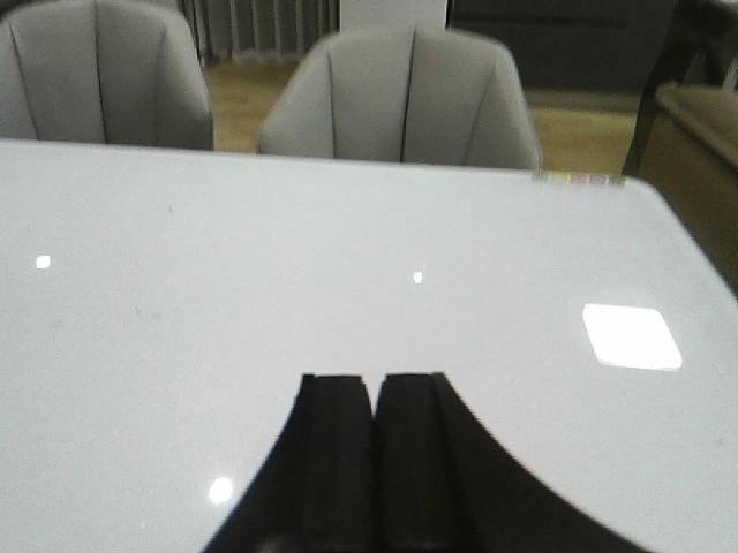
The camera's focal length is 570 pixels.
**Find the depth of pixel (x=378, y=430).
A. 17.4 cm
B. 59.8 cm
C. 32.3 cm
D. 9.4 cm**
D

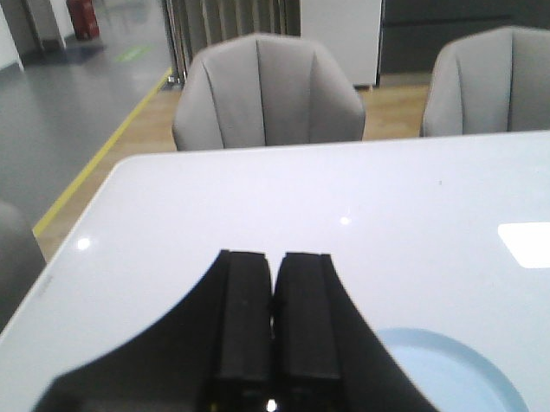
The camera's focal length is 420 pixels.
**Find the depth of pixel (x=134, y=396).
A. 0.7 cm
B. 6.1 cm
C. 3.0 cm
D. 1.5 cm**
B

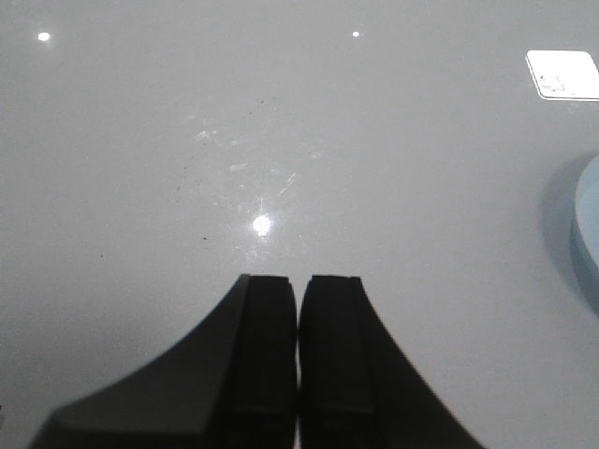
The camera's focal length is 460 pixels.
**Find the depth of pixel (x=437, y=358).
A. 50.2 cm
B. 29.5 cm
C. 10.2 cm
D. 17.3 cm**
B

